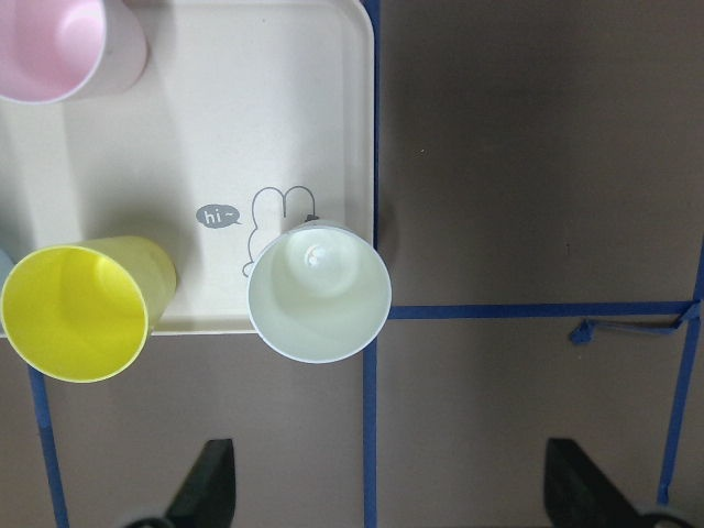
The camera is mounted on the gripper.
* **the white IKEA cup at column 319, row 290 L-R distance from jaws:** 3.9 cm to the left
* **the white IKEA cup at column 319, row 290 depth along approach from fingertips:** 19.9 cm
